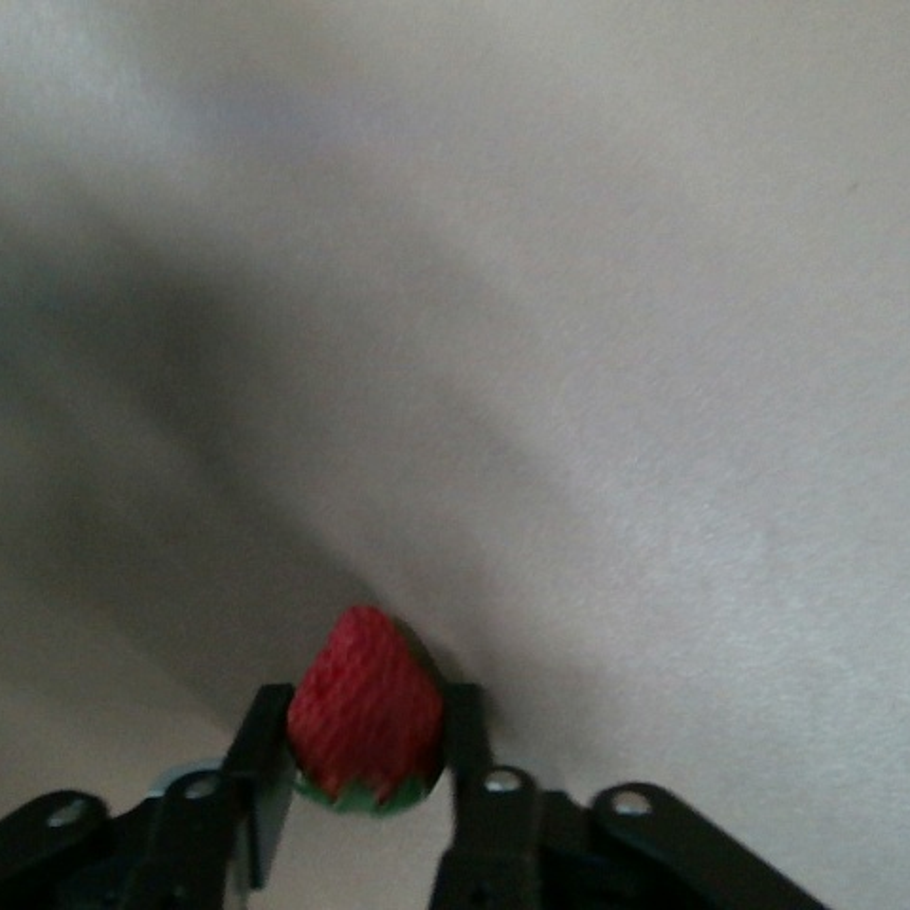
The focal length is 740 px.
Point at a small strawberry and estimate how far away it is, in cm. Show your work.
Position in the image: (364, 715)
Opposite edges: (364, 607), (364, 810)
Apparent size = 810 - 607 = 203 px
Actual size ≈ 3.6 cm
Depth = focal length * actual size / apparent size = 740 * 3.6 / 203 = 13.1 cm
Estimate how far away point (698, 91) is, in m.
0.154
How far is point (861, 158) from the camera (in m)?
0.150
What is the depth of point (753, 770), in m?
0.153
